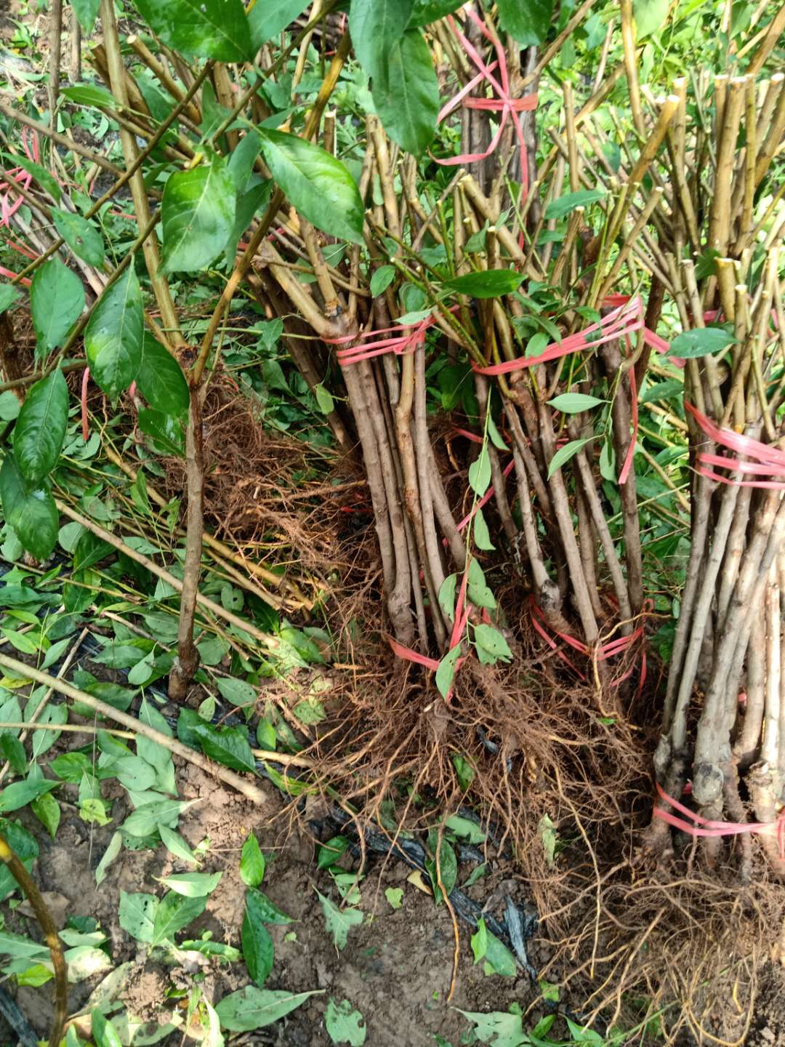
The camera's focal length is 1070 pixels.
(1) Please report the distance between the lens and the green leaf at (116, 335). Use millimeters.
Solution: 802 millimetres.
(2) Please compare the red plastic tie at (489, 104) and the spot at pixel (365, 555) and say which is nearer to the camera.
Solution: The red plastic tie at (489, 104).
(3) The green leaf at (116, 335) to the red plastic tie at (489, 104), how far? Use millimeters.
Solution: 488 millimetres.
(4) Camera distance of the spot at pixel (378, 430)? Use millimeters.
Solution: 1177 millimetres.
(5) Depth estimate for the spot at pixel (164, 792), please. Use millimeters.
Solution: 1200 millimetres.
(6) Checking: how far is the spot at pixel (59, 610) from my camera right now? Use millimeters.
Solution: 1305 millimetres.
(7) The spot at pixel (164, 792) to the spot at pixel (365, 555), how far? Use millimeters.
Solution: 364 millimetres.
